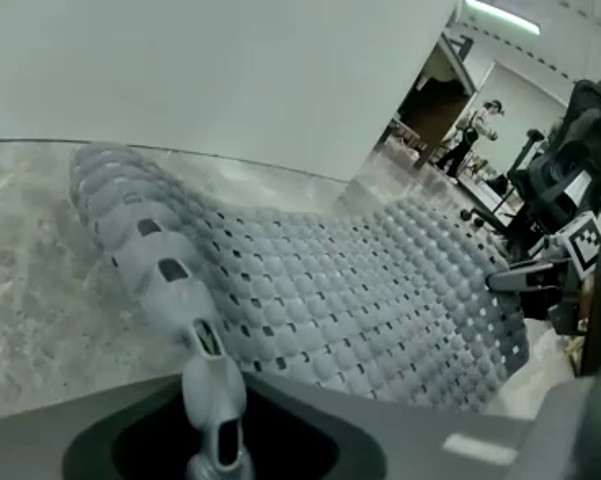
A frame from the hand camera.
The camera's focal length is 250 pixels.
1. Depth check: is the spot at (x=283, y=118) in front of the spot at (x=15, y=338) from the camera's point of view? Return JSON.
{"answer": false}
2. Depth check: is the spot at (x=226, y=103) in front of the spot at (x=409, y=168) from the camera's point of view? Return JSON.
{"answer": true}
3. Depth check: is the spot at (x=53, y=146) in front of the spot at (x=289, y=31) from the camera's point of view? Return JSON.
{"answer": true}
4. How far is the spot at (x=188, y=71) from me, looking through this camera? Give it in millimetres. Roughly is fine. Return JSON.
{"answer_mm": 278}
